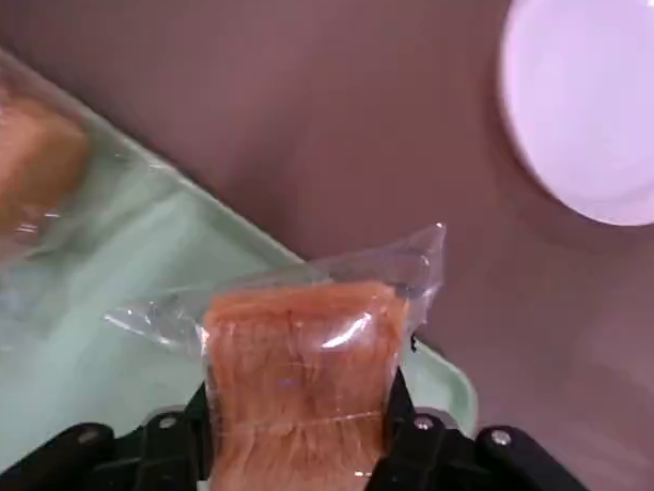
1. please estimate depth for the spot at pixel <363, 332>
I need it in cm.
12 cm, roughly.
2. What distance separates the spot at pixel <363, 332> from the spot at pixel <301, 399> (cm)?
They're about 3 cm apart.
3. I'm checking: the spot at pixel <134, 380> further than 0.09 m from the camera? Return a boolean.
True
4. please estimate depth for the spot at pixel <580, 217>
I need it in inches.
I'd say 11 in.
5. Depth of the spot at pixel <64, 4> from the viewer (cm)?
Approximately 19 cm.
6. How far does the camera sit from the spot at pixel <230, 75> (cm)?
21 cm or so.
